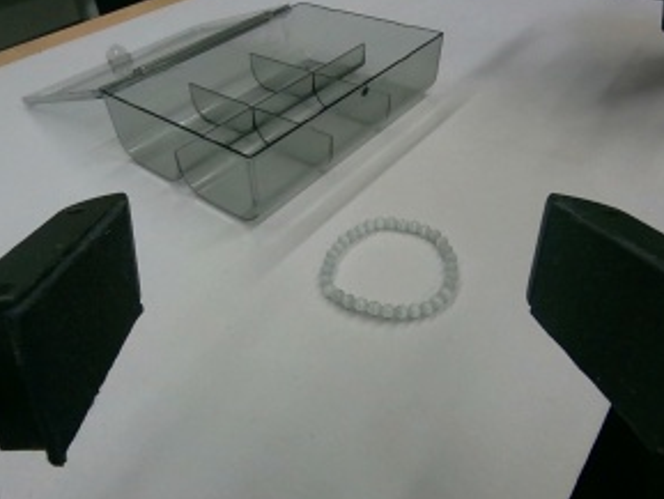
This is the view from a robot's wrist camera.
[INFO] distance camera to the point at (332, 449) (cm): 17.4
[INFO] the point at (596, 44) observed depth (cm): 41.8
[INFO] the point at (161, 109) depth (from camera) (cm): 31.9
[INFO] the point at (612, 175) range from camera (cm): 28.8
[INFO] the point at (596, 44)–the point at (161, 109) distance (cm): 35.0
